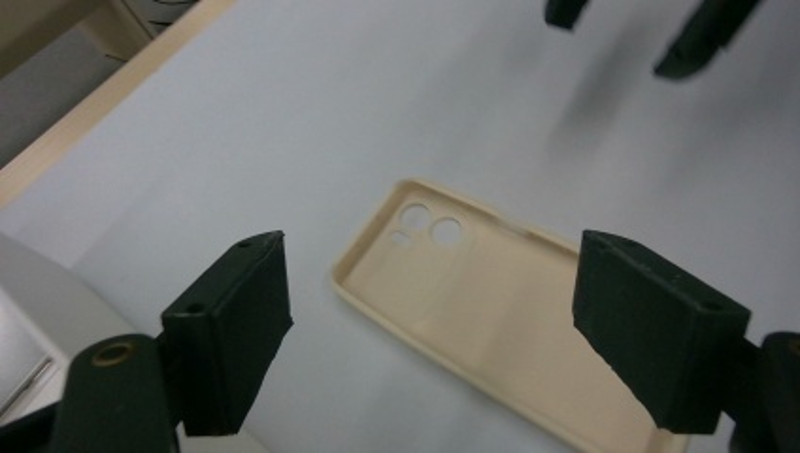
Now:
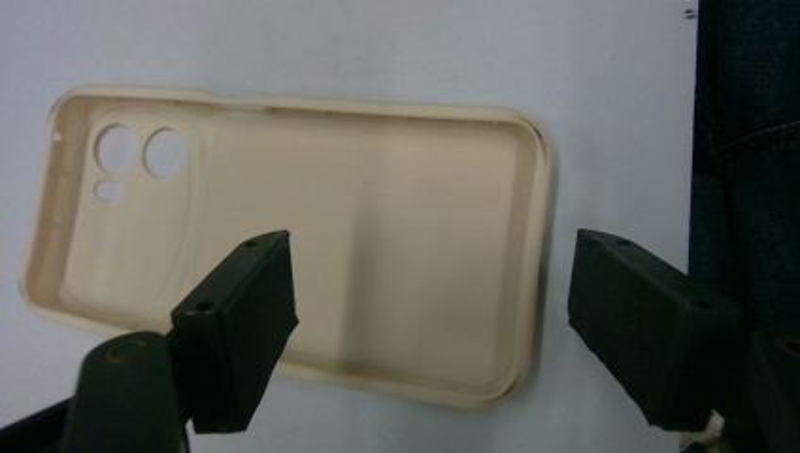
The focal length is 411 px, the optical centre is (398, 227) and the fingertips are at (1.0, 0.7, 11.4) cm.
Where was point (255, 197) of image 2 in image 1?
[497, 282]
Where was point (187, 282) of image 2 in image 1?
[432, 312]
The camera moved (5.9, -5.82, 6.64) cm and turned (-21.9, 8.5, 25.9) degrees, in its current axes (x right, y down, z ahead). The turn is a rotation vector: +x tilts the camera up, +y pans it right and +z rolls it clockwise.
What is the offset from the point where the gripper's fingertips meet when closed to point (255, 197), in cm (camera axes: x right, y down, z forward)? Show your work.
Same point in image 1: (497, 282)
Lens distortion: small
With the camera's turn undone = (497, 282) rotated by (21.9, -8.5, -25.9) degrees = (417, 92)
Shift in x = 417 − 255 = 162 px
Pixels from centre = 417 − 398 = 19 px
Depth = (focal length × move right − pixels from centre × move ahead) / shift = (411 × 5.9 − 19 × 6.64) / 162 = (2424.9 − 126.16) / 162 = 2298.74 / 162 = 14.2 cm
Right of the camera = (x − centre x) × depth / focal length = (255 − 398) × 14.2 / 411 = -4.9 cm
Down from the camera = (y − centre y) × depth / focal length = (197 − 227) × 14.2 / 411 = -1.0 cm
From the fingertips = (right, down, depth) − fingertips = (-4.9, -1.0, 14.2) − (1.0, 0.7, 11.4) = (-5.9, -1.7, 2.8) cm
Between the fingers? no
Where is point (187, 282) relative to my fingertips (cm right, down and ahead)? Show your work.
Same point in image 1: (432, 312)
Lens distortion: small
With the camera's turn undone = (432, 312) rotated by (21.9, -8.5, -25.9) degrees = (370, 148)
Shift in x = 370 − 187 = 183 px
Pixels from centre = 370 − 398 = -28 px
Depth = (focal length × move right − pixels from centre × move ahead) / shift = (411 × 5.9 − (-28) × 6.64) / 183 = (2424.9 − (-185.92)) / 183 = 2610.82 / 183 = 14.3 cm
Right of the camera = (x − centre x) × depth / focal length = (187 − 398) × 14.3 / 411 = -7.3 cm
Down from the camera = (y − centre y) × depth / focal length = (282 − 227) × 14.3 / 411 = 1.9 cm
From the fingertips = (right, down, depth) − fingertips = (-7.3, 1.9, 14.3) − (1.0, 0.7, 11.4) = (-8.3, 1.2, 2.9) cm
Between the fingers? no
